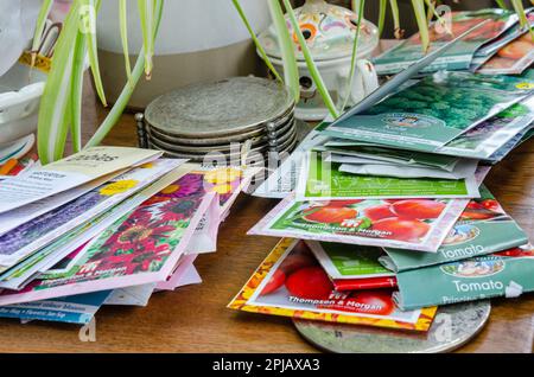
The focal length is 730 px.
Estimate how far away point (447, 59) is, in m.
1.065
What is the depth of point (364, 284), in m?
0.615
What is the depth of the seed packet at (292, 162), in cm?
79.9
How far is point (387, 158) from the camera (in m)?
0.776
